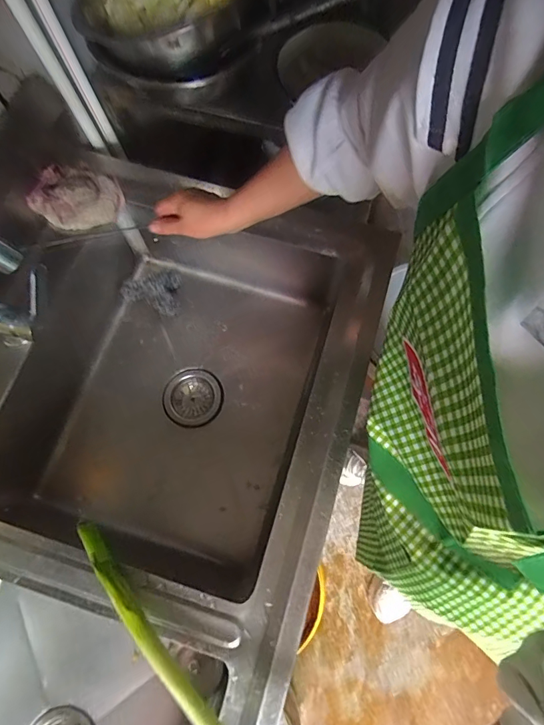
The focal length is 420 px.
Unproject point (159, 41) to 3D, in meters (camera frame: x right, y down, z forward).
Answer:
(-0.149, -0.425, 0.541)

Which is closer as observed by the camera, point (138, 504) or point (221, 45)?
point (221, 45)

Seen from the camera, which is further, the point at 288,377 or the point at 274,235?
the point at 288,377

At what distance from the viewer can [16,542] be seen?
54.4cm

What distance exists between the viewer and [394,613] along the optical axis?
1151 millimetres

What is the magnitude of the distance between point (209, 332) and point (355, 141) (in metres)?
0.509

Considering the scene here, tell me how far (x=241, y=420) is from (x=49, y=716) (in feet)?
1.705

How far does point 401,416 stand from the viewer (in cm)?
40.3

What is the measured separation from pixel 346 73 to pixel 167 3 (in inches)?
14.39

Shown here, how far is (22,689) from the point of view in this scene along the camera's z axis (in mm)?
676

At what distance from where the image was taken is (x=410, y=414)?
1.293 ft

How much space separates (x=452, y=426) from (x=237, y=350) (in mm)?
591

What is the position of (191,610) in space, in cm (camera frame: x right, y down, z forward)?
(-9.7, 30.1, 52.7)

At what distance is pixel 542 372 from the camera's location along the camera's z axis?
0.213 meters

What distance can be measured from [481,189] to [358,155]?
0.232 m

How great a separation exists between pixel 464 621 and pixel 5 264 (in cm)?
54.7

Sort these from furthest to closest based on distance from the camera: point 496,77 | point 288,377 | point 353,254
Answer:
1. point 288,377
2. point 353,254
3. point 496,77

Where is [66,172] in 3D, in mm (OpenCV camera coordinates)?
(-320, -297, 651)

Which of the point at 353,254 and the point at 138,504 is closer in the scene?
the point at 353,254

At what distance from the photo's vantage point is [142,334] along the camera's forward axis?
0.819 m

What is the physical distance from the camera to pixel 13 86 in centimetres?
56.8

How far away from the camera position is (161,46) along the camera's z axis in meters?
0.550

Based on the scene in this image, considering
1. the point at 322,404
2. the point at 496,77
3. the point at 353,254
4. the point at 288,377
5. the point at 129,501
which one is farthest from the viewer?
the point at 288,377
